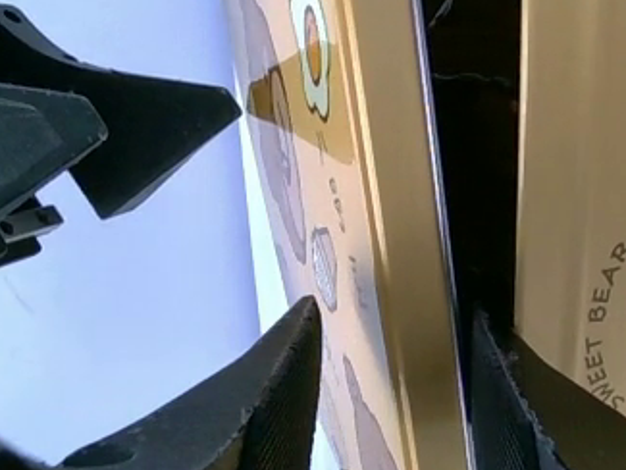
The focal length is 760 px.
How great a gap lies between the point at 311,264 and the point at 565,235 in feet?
0.28

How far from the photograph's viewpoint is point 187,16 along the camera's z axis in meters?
0.67

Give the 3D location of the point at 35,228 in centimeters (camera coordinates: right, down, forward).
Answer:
(-10.4, -0.3, 29.9)

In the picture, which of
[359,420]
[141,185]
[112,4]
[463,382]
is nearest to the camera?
[463,382]

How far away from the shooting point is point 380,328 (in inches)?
5.36

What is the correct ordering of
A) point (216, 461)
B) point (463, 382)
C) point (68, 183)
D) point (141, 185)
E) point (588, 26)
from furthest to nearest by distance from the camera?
point (68, 183) → point (141, 185) → point (463, 382) → point (588, 26) → point (216, 461)

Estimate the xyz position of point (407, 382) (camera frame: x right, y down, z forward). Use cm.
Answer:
(1.7, 2.6, 13.5)

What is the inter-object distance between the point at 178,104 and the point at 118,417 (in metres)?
0.61

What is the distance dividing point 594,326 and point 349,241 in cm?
4.7

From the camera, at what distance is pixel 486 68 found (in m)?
0.15

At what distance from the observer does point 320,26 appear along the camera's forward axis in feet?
0.43

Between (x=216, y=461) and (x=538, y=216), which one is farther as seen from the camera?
(x=538, y=216)

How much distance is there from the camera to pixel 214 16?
0.67 meters

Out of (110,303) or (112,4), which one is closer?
(112,4)

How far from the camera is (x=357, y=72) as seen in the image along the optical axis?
0.388 ft

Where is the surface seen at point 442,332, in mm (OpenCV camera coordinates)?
(23, 17, 133)

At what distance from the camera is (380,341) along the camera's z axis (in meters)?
0.14

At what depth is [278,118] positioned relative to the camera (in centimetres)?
19.3

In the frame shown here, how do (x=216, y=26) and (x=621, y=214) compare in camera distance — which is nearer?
(x=621, y=214)

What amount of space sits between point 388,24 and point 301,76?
41 mm

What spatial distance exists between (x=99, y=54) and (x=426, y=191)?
59.0 centimetres

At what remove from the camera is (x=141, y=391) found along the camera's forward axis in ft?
2.72
